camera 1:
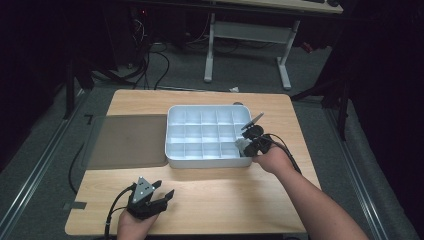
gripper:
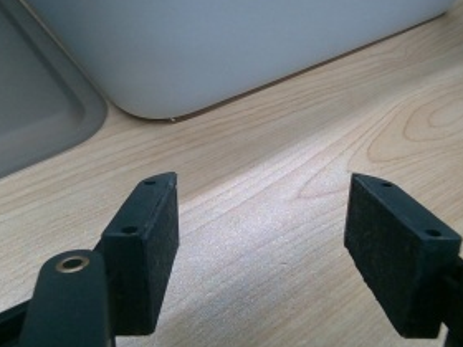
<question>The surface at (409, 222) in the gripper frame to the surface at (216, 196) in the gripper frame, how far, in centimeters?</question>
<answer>approximately 9.0 centimetres</answer>
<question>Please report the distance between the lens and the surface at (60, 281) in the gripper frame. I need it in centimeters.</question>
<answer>approximately 6.0 centimetres</answer>
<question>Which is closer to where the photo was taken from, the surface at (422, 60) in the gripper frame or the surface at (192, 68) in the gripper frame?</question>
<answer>the surface at (192, 68) in the gripper frame</answer>
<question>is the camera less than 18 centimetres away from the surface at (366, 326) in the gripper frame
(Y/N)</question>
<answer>Y</answer>
